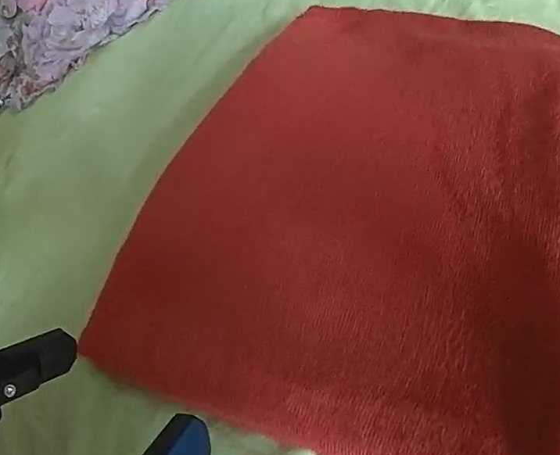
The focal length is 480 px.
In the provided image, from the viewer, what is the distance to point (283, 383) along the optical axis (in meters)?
0.170

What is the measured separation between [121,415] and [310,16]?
0.322 meters

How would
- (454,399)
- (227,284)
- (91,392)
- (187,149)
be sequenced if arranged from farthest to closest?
(187,149), (91,392), (227,284), (454,399)

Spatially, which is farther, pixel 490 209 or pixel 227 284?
pixel 227 284

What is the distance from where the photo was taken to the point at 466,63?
0.250 metres

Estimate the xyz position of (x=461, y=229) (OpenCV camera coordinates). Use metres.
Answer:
(0.070, 0.000, 0.179)

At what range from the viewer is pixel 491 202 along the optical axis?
0.179 metres

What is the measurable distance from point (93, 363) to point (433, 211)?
0.649 ft

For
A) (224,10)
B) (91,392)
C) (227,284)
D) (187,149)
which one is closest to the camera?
(227,284)

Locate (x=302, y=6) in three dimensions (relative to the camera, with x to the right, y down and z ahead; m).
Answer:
(0.012, -0.235, 0.478)

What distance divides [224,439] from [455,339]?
0.354ft

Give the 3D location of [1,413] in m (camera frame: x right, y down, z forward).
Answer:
(-0.190, 0.110, 0.260)

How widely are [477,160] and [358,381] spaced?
11.1cm

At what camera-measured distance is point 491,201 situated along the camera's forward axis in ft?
0.591

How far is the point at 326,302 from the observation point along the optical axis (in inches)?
7.27

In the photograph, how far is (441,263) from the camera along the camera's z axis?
0.173m

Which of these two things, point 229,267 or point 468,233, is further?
point 229,267

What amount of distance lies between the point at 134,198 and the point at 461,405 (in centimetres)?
28.0

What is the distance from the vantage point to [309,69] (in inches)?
11.89

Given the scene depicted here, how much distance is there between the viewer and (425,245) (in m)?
0.181

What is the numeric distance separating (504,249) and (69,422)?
234 millimetres

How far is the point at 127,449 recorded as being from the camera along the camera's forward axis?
0.207m
